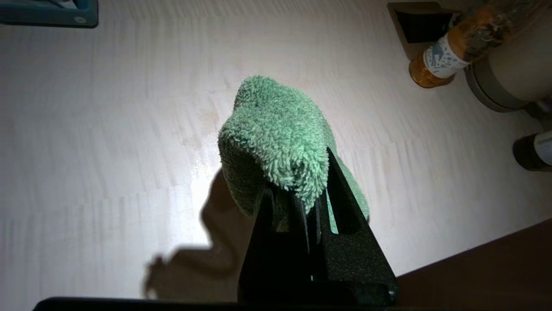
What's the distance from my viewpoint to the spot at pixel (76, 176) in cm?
34.4

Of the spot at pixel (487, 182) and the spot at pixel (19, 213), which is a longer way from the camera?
spot at pixel (487, 182)

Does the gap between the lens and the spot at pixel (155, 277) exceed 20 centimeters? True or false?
True

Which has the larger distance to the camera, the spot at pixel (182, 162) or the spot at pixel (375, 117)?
spot at pixel (375, 117)

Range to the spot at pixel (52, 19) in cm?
37.1

